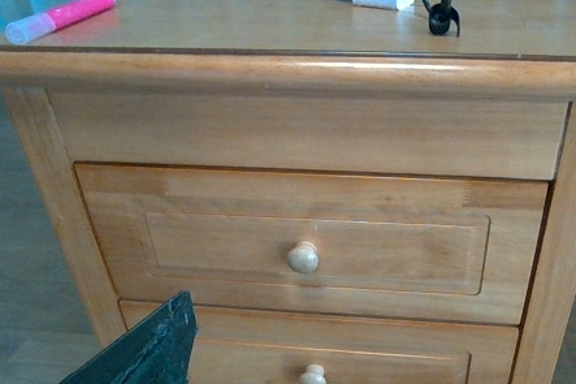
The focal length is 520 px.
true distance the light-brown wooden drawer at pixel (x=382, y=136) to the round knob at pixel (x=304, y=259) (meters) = 0.122
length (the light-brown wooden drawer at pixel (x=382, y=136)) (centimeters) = 37.4
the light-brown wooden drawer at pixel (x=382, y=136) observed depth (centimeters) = 37.0
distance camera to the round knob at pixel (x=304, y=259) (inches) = 16.4
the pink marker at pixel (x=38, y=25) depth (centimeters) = 38.3
